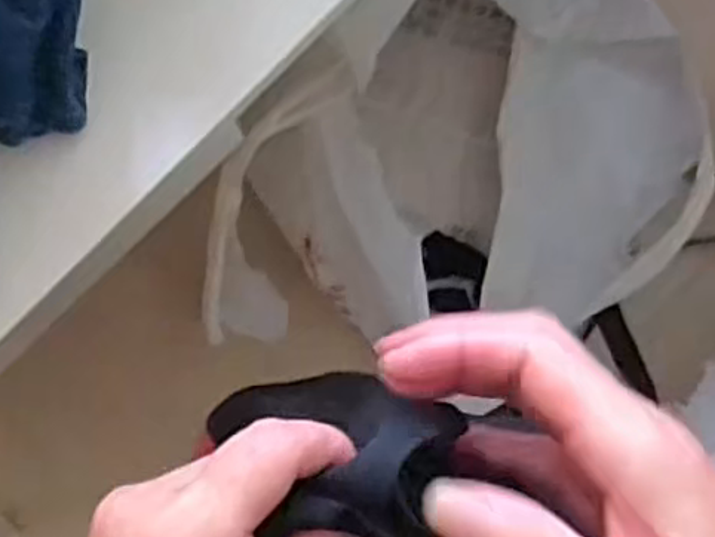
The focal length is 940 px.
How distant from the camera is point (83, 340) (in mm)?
1060

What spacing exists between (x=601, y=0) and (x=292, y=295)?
487 millimetres

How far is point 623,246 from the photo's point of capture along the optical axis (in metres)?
1.119

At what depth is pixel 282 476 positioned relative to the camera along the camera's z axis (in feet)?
0.842

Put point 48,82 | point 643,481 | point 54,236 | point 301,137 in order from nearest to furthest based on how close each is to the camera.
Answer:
point 643,481 < point 48,82 < point 54,236 < point 301,137

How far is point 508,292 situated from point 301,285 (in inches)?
9.58

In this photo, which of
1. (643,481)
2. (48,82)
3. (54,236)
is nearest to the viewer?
(643,481)

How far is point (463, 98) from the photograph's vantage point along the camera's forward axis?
47.49 inches

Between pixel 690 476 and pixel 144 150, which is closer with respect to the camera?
pixel 690 476

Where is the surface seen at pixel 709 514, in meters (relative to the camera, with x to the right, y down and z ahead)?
(0.088, 0.062, 0.246)

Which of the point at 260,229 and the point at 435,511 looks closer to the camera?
the point at 435,511

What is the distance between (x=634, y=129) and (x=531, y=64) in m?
0.145

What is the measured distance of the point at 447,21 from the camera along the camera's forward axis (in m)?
1.211

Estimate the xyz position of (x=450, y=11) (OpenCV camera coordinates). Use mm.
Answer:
(113, -321, 1212)

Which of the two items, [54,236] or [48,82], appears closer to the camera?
[48,82]

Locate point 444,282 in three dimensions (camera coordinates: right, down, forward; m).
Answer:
(0.106, 0.018, 1.193)

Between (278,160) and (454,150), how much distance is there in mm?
243

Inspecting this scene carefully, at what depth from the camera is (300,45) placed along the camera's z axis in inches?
19.91

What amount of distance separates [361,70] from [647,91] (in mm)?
347

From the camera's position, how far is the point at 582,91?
1.148m

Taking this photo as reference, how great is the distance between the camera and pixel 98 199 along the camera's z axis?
18.99 inches

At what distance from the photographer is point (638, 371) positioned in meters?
1.190

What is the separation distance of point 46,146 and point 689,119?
2.604 feet
